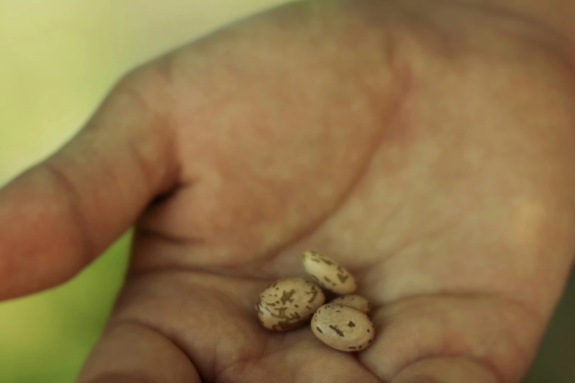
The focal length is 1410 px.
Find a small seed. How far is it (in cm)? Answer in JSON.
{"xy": [288, 303], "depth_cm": 25.1}
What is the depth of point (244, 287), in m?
0.259
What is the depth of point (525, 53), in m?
0.293
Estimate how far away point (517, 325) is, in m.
0.250
